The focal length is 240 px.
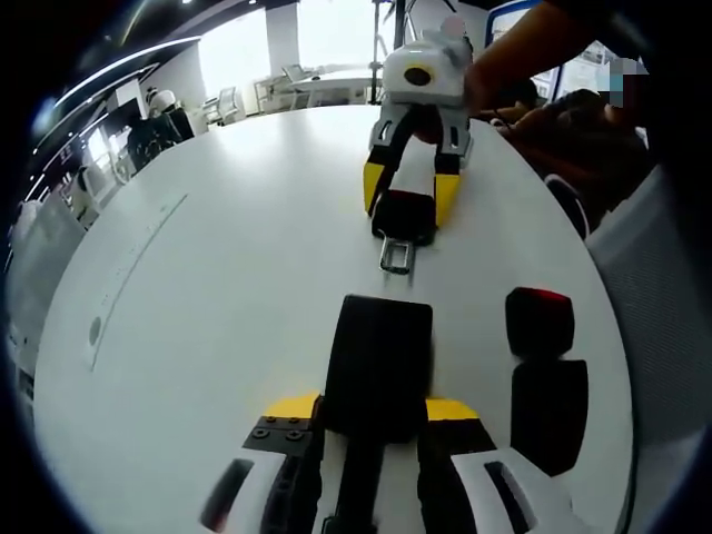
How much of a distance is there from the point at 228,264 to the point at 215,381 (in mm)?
104

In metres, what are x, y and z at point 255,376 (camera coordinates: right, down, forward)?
(-0.072, 0.061, 0.132)

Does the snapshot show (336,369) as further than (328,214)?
No

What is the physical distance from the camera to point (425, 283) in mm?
170

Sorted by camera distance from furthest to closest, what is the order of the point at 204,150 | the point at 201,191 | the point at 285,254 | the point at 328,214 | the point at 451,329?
the point at 204,150
the point at 201,191
the point at 328,214
the point at 285,254
the point at 451,329

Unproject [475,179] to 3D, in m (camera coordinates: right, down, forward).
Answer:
(0.139, -0.131, 0.258)

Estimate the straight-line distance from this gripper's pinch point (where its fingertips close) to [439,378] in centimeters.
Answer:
4.4

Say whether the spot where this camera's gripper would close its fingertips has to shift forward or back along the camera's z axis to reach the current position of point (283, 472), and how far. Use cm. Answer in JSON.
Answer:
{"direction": "back", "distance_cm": 6.8}

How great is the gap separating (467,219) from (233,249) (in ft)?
0.750

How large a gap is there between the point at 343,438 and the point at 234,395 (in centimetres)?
7.6

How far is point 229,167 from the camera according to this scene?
30.6cm

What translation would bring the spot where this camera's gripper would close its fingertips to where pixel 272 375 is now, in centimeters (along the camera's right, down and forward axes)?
(-6.4, 0.1, 1.7)

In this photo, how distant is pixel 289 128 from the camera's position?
39.2 cm

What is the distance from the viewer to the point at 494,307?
6.16 inches

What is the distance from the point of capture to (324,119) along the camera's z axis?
413mm

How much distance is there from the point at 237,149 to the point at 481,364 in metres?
0.501

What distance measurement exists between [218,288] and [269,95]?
380.5cm

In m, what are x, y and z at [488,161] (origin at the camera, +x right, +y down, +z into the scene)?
(0.190, -0.187, 0.296)

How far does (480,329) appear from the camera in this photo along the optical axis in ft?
0.484

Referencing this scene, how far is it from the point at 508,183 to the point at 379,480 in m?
0.351

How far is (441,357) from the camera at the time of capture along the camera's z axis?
0.138 meters

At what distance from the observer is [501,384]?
12.4 centimetres

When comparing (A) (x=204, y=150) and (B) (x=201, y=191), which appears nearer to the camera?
(B) (x=201, y=191)

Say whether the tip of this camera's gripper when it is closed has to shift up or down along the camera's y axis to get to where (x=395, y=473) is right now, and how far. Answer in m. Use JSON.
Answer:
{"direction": "down", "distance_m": 0.048}

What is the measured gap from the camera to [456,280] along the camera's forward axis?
17.1 cm

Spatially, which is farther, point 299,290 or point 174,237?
point 174,237

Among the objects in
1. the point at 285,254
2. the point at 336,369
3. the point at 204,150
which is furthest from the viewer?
the point at 204,150
